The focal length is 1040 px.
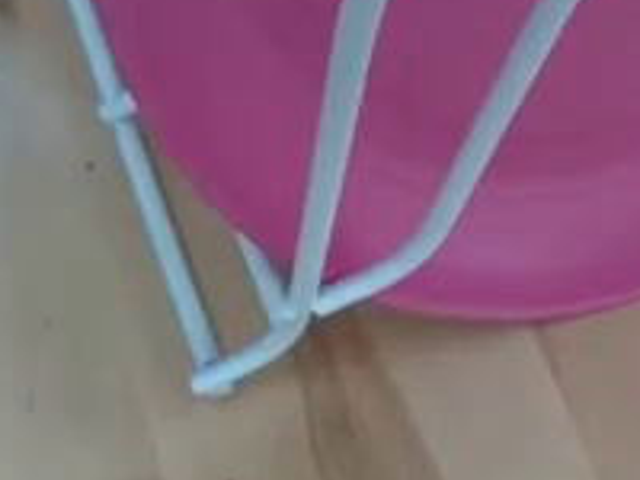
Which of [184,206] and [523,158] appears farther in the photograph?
[184,206]

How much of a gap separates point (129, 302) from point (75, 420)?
0.029 m

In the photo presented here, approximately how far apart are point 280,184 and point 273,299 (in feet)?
0.162

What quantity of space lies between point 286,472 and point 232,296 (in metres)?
0.043

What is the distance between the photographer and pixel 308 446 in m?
0.231

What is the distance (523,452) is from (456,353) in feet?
0.091

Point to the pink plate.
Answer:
(590,24)

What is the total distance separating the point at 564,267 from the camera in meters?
0.226

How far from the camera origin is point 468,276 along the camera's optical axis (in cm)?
22.2

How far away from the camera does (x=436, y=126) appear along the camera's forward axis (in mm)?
204

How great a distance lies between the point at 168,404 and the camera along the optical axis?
23.7cm

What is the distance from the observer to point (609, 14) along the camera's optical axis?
198 millimetres

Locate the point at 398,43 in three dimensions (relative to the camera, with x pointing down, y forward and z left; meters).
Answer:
(-0.035, 0.195, -0.015)

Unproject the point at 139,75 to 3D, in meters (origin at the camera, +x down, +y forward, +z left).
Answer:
(-0.025, 0.174, 0.027)

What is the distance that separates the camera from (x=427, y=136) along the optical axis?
0.206 m

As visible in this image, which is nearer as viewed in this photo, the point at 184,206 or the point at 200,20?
the point at 200,20

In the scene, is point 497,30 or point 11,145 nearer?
point 497,30

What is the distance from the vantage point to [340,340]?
0.241 metres
